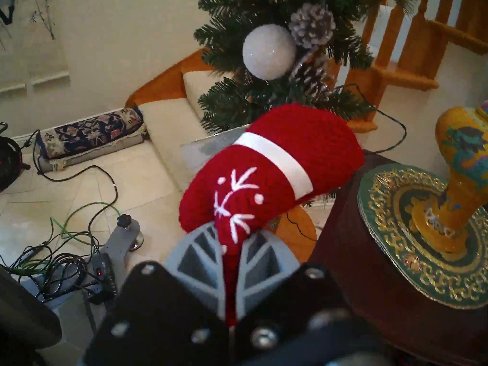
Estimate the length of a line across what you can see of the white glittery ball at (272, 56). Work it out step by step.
True size ≈ 6.6 cm
Edges: (251, 31), (286, 72)
Size in the image = √((286 - 251)² + (72 - 31)²) = 54 px
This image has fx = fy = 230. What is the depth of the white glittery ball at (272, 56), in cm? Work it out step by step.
Distance = focal length · true size / size in the image = 230 · 6.6 / 54 = 28.1 cm
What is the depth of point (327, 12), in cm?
21.9
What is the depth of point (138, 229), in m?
0.935
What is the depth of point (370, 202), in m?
0.306
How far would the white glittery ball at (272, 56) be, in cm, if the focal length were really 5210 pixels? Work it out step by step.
Distance = focal length · true size / size in the image = 5210 · 6.6 / 54 = 636.8 cm
